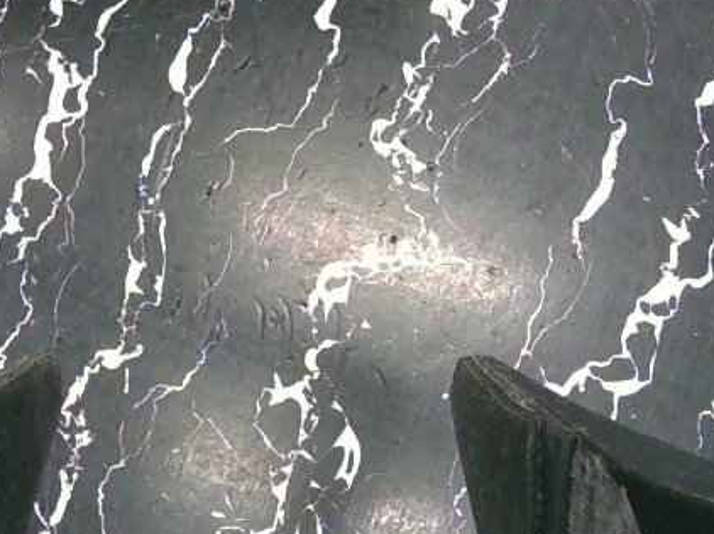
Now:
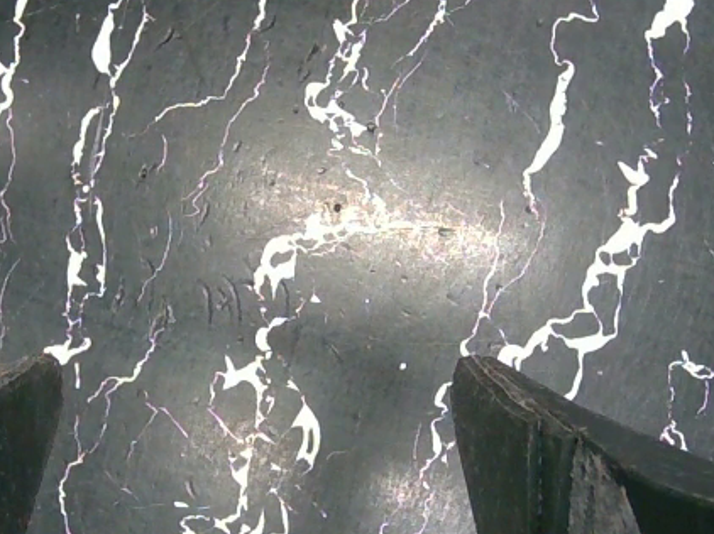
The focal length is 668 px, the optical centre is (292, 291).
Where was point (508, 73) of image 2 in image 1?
[564, 126]
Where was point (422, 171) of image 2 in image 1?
[476, 211]
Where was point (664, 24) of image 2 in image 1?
[713, 93]
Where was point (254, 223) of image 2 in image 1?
[313, 248]
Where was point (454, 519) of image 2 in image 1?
out of view
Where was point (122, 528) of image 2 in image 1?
[158, 533]
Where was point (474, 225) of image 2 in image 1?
[523, 266]
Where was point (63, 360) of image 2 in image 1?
[113, 365]
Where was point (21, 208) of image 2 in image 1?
[85, 214]
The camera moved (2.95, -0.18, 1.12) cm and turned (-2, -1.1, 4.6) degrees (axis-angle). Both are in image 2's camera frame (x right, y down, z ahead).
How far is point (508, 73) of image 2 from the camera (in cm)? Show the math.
Same point in image 1: (564, 126)
Lens distortion: small
Corrected for the turn = (564, 126) rotated by (2, 1.1, -4.6) degrees = (566, 77)
Shift in x = 566 − 508 = 58 px
Pixels from centre = 566 − 292 = 274 px
Depth = (focal length × move right − pixels from centre × move ahead) ÷ shift = (668 × 2.95 − 274 × 1.12) ÷ 58 = (1970.6 − 306.88) ÷ 58 = 1663.72 ÷ 58 = 28.7 cm
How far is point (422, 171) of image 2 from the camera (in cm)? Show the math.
Same point in image 1: (476, 211)
Lens distortion: small
Corrected for the turn = (476, 211) rotated by (2, 1.1, -4.6) degrees = (483, 172)
Shift in x = 483 − 422 = 61 px
Pixels from centre = 483 − 292 = 191 px
Depth = (focal length × move right − pixels from centre × move ahead) ÷ shift = (668 × 2.95 − 191 × 1.12) ÷ 61 = (1970.6 − 213.92) ÷ 61 = 1756.68 ÷ 61 = 28.8 cm
